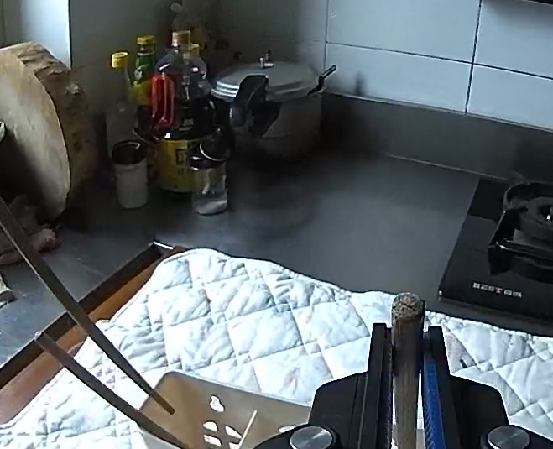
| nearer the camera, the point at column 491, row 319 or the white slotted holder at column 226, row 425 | the white slotted holder at column 226, row 425 |
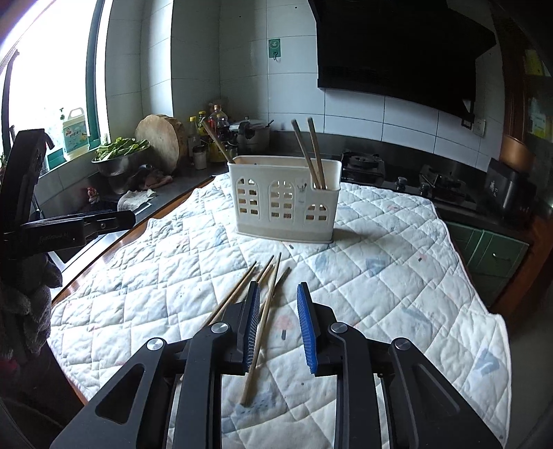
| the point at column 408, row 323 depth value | 0.231 m |
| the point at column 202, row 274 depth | 0.327 m |
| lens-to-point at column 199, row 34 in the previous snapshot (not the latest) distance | 1.090 m |
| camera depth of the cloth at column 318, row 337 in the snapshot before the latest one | 0.578 m |
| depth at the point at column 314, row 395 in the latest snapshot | 0.170 m |
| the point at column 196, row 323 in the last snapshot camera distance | 0.247 m |
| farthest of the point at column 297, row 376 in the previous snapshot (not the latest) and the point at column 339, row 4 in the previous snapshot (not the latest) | the point at column 339, row 4 in the previous snapshot (not the latest) |
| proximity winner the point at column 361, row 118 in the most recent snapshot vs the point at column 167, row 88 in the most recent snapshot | the point at column 167, row 88 in the most recent snapshot |
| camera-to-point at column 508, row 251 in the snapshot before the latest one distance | 0.754 m |
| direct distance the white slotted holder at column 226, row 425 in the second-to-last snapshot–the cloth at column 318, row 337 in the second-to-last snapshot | 0.244 m |
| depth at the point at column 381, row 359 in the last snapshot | 0.062 m |
